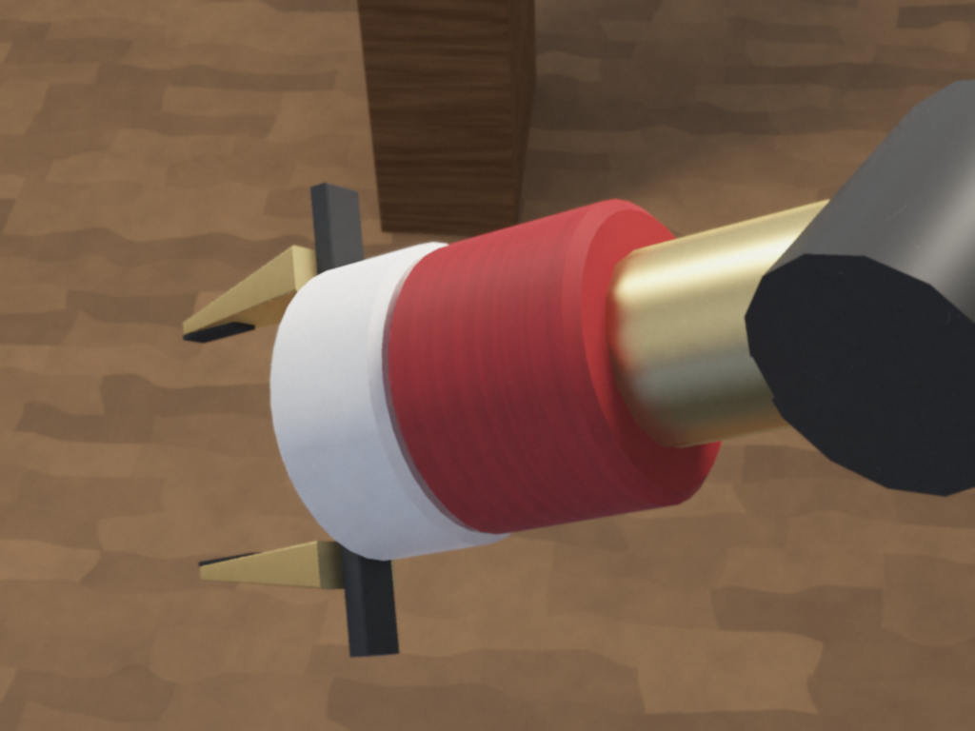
Depth estimate for the point at (x=245, y=346), please. Use m. Leave out the unit. 2.05
distance from camera to the point at (x=671, y=254), in m? Leave out the unit. 0.39
Please verify whether the lens is less than 2.9 metres from the point at (x=169, y=467). yes
Please tell me the depth of the point at (x=318, y=546) as seen from the camera. Use m. Leave out the unit. 0.44
